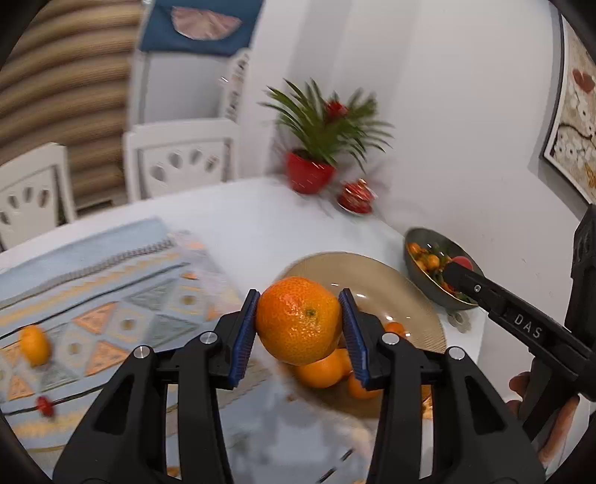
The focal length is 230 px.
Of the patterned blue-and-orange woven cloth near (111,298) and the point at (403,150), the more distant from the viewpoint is the point at (403,150).
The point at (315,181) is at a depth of 0.654 m.
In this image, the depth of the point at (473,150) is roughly 0.440 m.
